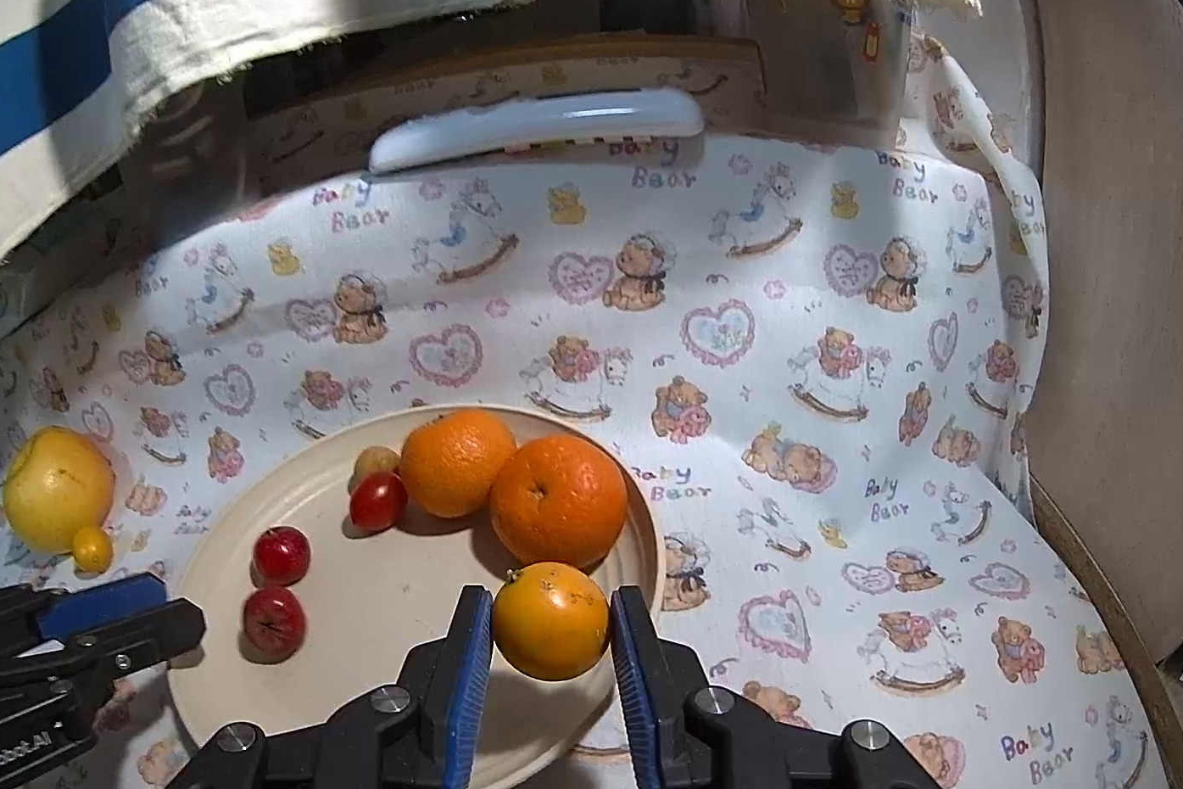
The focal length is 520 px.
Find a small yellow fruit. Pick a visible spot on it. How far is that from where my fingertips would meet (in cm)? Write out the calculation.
Where the fingertips would meet: pixel (555, 609), depth ≈ 12.9 cm
Small yellow fruit: pixel (549, 619), depth ≈ 10.7 cm
Forward = object depth − fingertip depth = 10.7 − 12.9 = -2.2 cm
Right of the fingertips ≈ -0.2 cm
Down from the fingertips ≈ -0.4 cm
Straight-line distance = √(forward² + right² + down²) = √((-2.2)² + (-0.2)² + (-0.4)²) = 2.2 cm
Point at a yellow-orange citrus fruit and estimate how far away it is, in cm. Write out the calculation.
Pixel: (454, 455)
Edges: (423, 508), (481, 409)
Size in the image = √((481 − 423)² + (508 − 409)²) = 115 px
Real size ≈ 4.6 cm
Depth = focal length × real size / size in the image = 520 × 4.6 / 115 = 20.8 cm
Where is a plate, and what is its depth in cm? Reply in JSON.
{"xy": [374, 596], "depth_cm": 19.2}
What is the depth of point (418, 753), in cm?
6.6
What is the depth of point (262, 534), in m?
0.198
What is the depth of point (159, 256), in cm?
20.1
